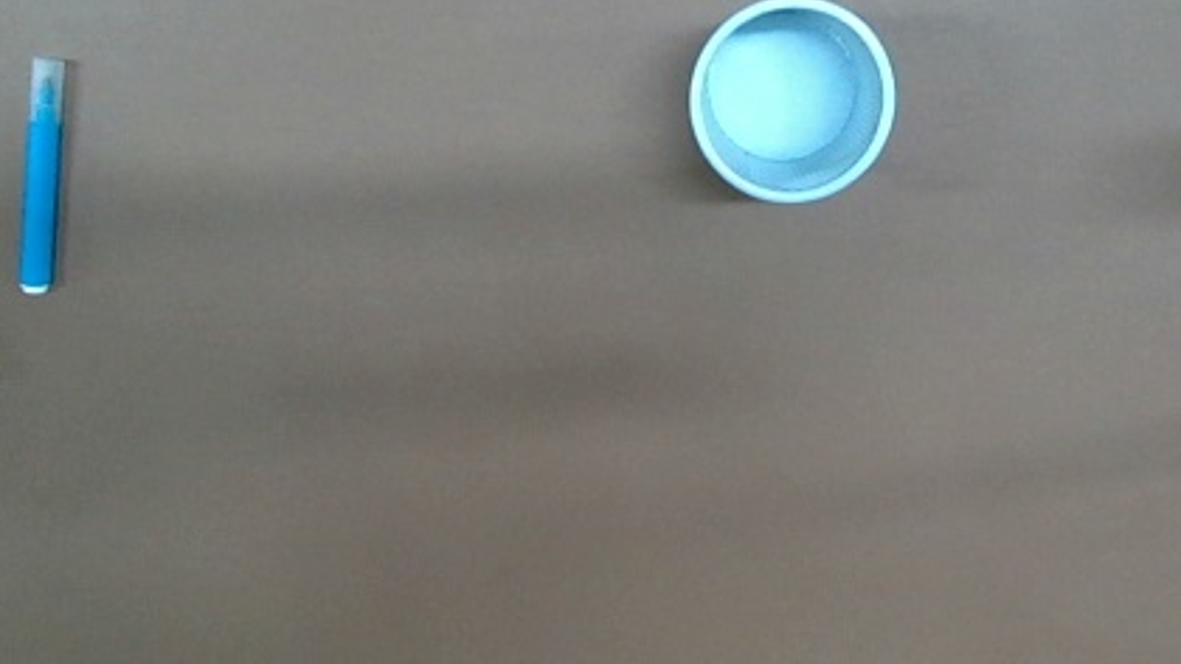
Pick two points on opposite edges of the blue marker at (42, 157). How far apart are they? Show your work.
Actual size ≈ 13.0 cm
Endpoints: (36, 294), (48, 60)
Size in the image = sqrt((48 - 36)^2 + (294 - 60)^2) = 234 px
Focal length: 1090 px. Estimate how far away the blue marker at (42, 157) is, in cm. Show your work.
Distance = focal length * actual size / size in the image = 1090 * 13.0 / 234 = 60.6 cm
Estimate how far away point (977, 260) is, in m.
0.589
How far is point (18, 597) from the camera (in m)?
0.673
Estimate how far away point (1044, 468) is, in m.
0.619
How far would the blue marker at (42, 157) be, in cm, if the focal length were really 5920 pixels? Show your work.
Distance = focal length * actual size / size in the image = 5920 * 13.0 / 234 = 328.9 cm
